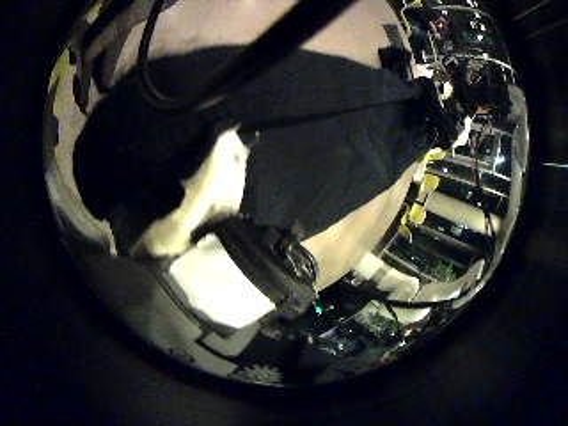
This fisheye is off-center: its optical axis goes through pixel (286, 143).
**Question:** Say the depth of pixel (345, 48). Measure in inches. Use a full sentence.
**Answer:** The camera sees pixel (345, 48) at a depth of 5.7 inches.

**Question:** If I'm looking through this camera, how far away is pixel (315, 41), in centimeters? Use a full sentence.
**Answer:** Seen from the camera, pixel (315, 41) lies at a depth of 12.6 centimeters.

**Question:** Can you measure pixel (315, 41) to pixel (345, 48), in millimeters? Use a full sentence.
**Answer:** Pixel (315, 41) and pixel (345, 48) sit about 52 millimeters from each other.

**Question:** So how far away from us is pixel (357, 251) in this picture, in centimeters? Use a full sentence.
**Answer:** Measured from the camera, pixel (357, 251) is 26.8 centimeters away.

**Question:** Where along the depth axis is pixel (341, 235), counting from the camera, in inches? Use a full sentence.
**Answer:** Pixel (341, 235) has a depth from the camera of 8.2 inches.

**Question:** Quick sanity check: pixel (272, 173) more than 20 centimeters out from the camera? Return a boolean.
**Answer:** false

